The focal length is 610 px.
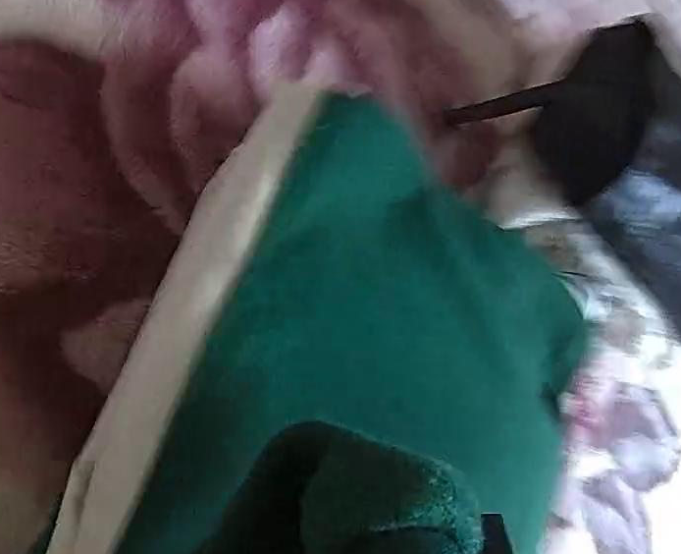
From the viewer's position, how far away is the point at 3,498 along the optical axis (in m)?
0.202

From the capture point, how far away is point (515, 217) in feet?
1.179

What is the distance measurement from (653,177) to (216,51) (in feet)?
0.878

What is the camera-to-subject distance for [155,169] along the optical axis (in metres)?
0.282

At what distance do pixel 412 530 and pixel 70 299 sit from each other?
0.660ft

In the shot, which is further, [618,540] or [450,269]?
[618,540]

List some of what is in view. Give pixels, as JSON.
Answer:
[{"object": "green jacket", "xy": [389, 314]}]

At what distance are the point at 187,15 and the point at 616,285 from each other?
1.079 feet

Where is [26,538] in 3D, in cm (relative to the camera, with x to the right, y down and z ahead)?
(-13.1, 9.9, 20.3)

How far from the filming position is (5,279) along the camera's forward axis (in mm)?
227

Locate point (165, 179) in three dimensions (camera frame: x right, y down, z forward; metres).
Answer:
(-0.086, -0.049, 0.285)

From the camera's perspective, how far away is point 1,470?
0.673ft

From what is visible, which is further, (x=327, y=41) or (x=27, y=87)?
(x=327, y=41)

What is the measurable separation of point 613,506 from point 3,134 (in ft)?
1.675

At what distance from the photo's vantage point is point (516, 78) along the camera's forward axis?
51.3 cm

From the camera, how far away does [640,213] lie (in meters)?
0.344

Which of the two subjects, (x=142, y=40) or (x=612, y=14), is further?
(x=612, y=14)

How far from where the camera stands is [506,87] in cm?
49.7
